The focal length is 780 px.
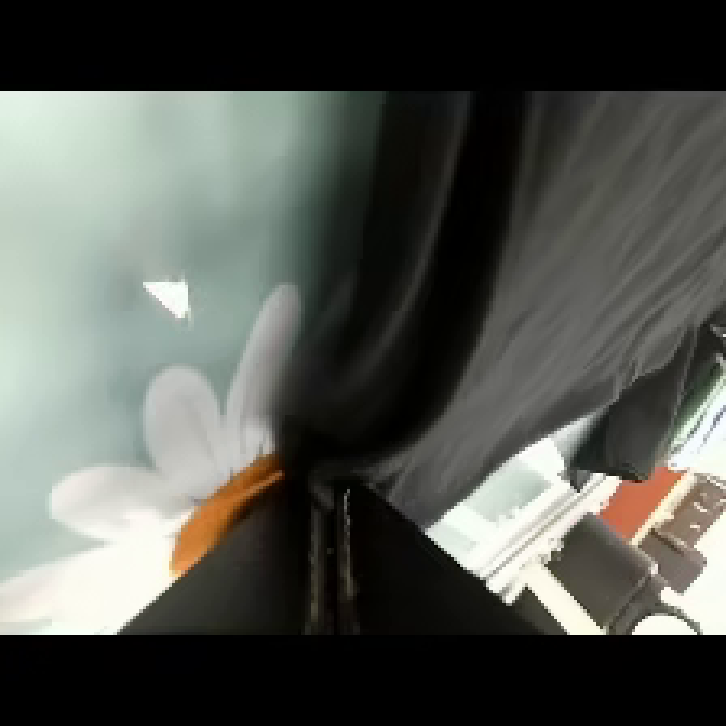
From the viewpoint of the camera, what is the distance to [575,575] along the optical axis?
2.082 ft

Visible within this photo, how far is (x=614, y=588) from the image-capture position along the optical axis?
62.2cm

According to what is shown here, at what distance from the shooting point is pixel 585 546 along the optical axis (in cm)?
64.7

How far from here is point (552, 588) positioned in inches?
24.80

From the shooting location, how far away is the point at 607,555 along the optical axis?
25.18 inches

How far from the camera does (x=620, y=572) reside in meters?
0.630
